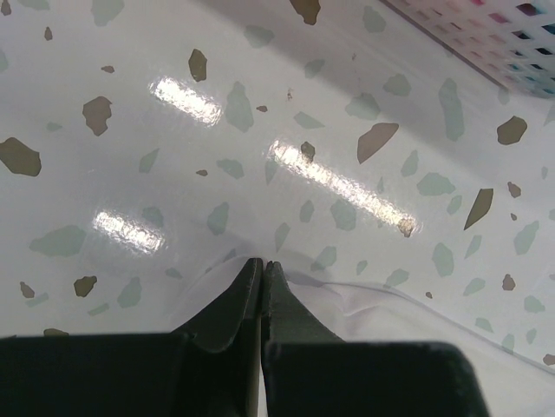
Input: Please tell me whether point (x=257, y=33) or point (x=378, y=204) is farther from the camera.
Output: Point (x=378, y=204).
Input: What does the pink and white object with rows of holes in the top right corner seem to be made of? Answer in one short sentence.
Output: It seems to be made of plastic.
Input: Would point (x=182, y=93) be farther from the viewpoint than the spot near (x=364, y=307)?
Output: No.
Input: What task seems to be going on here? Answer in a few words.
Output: Handling a white cloth
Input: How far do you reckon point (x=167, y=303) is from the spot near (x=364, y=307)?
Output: 10.5 cm.
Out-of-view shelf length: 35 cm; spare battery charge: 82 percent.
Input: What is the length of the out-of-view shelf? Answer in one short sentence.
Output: The out-of-view shelf is 35 cm long.
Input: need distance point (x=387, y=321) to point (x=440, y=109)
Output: 11.9 cm.
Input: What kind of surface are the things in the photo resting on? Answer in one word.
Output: Terrazzo
